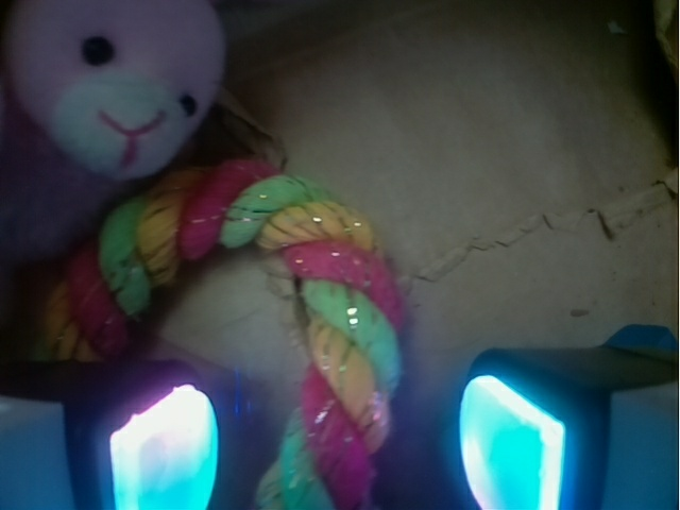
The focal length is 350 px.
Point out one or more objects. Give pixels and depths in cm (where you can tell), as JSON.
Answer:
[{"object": "pink bunny", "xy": [101, 85], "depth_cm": 5.1}, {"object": "multicolored rope", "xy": [340, 309]}, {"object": "bag floor", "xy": [500, 159], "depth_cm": 8.4}]

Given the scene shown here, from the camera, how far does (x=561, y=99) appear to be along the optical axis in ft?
0.28

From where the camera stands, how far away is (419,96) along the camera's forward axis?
88 mm

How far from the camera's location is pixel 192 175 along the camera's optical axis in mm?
69

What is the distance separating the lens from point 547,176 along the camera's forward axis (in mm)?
83

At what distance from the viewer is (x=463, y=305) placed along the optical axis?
0.08m

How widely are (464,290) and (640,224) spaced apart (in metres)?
0.05

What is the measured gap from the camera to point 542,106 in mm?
85

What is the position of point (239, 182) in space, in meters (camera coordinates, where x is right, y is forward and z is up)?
(-0.016, 0.069, 0.015)

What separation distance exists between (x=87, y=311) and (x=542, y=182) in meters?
0.10

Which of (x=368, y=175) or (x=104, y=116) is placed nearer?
(x=104, y=116)

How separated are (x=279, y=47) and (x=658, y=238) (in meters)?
0.11

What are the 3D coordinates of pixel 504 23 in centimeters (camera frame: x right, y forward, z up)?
(4.8, 8.8, 6.3)

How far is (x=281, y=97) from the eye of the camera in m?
0.09

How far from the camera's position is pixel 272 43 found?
91mm

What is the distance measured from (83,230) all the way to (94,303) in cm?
1.4

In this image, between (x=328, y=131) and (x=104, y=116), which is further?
(x=328, y=131)
